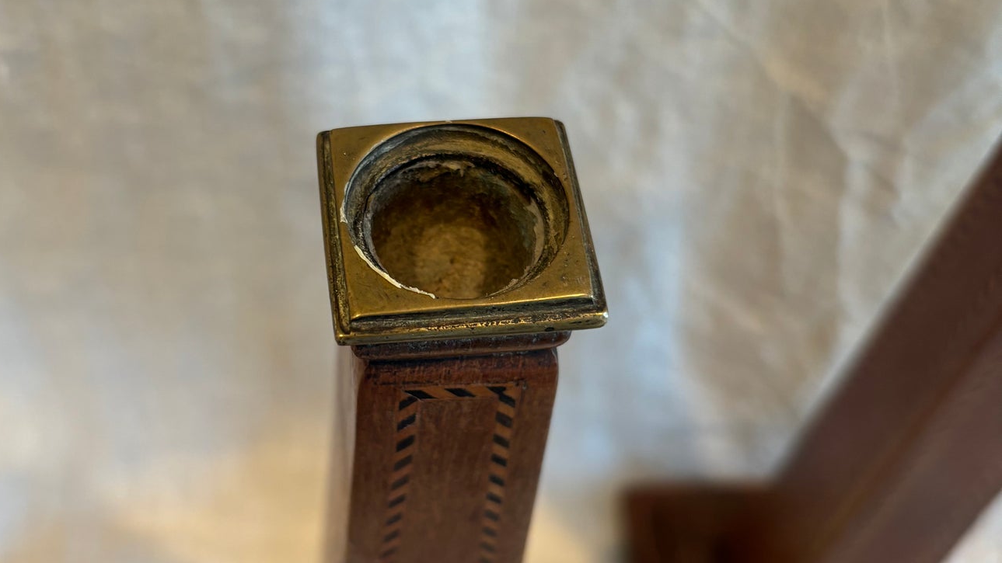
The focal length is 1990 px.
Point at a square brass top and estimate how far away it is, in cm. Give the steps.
Position in the image: (455, 231)
Edge pixels: (324, 216), (591, 248)
Size in the image = sqrt((591 - 324)^2 + (248 - 216)^2) = 269 px
True size ≈ 5.3 cm
Depth = focal length * true size / size in the image = 1990 * 5.3 / 269 = 39.2 cm
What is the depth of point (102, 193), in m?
0.585
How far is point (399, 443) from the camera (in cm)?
40.1
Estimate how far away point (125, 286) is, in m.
0.622
